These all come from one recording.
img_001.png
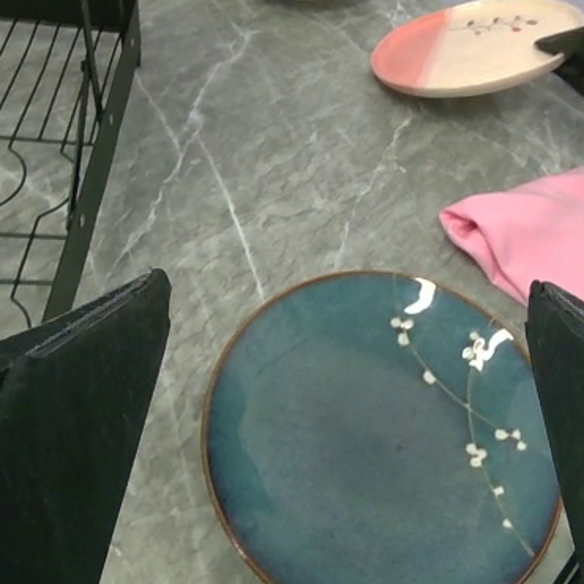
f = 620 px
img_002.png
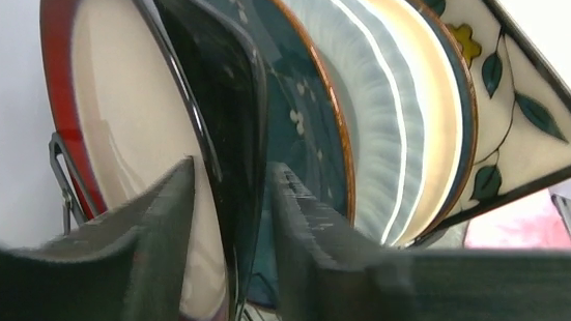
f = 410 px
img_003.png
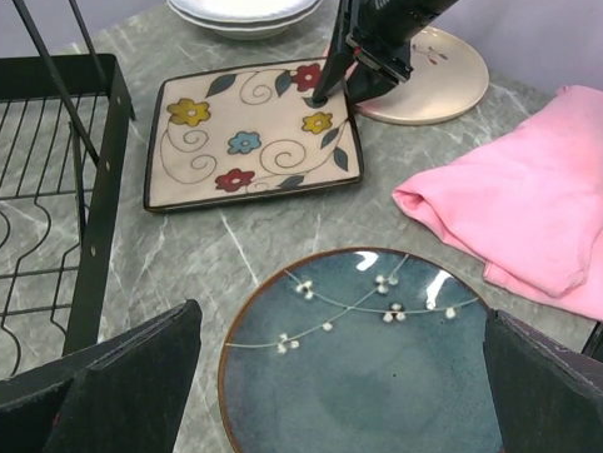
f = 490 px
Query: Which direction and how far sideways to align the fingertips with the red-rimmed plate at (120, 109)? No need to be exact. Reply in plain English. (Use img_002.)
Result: Something like 7 centimetres to the left.
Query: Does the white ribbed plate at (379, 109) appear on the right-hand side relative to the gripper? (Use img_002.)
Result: yes
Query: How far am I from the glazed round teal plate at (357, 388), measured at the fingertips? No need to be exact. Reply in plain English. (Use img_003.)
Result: The glazed round teal plate at (357, 388) is 23 centimetres away.
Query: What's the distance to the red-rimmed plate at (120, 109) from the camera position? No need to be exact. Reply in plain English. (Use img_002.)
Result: I'd estimate 24 centimetres.
